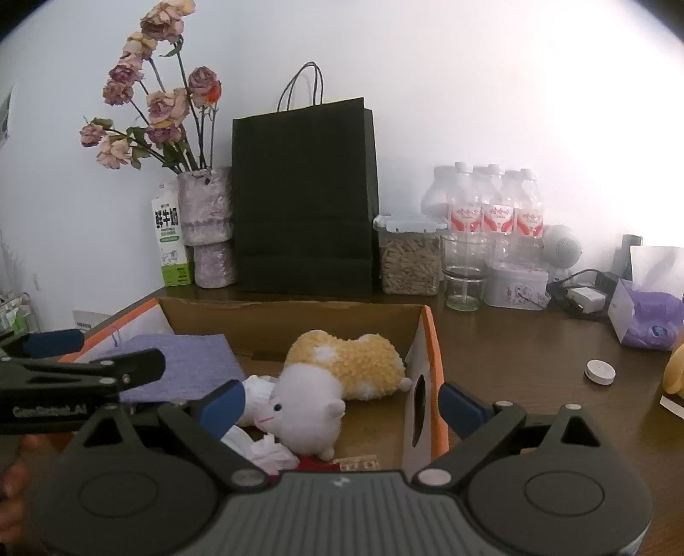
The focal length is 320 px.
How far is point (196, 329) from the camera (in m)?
0.371
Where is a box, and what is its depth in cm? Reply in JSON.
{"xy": [176, 273], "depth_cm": 64.4}
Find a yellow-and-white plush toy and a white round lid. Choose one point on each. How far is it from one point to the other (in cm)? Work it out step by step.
Yellow-and-white plush toy: at (369, 369), depth ~ 25.9 cm
White round lid: at (602, 373), depth ~ 26.8 cm
Difference across the image ~ 27.5 cm
Depth difference = 26.8 - 25.9 = 0.9 cm
Total distance = sqrt(difference across the image**2 + depth difference**2) = sqrt(27.5**2 + 0.9**2) = 27.5 cm
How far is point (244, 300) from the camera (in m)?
0.552
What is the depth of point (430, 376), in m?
0.215
